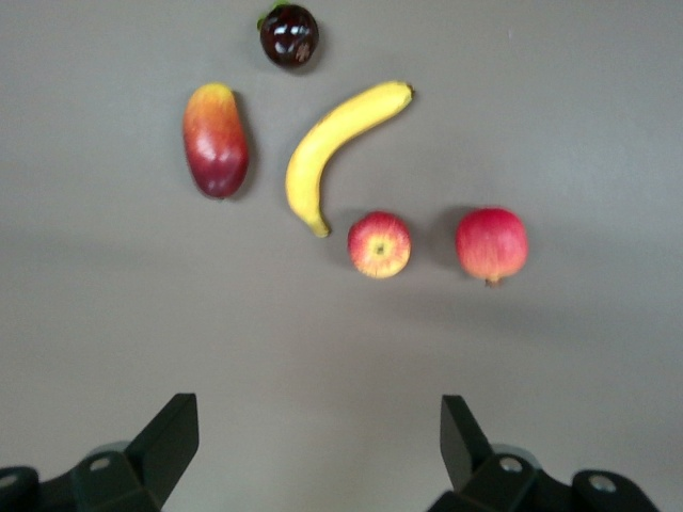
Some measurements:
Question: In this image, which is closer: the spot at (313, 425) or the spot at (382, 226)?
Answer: spot at (382, 226)

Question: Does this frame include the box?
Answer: No

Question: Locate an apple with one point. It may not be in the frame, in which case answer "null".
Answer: (379, 243)

